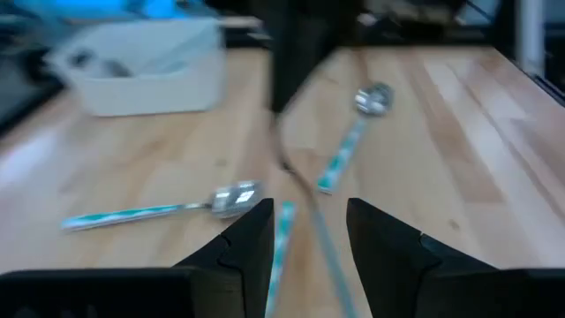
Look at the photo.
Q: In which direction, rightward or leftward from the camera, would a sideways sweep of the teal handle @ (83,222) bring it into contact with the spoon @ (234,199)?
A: Rightward.
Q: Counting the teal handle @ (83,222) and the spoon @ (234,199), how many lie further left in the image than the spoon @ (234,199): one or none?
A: One.
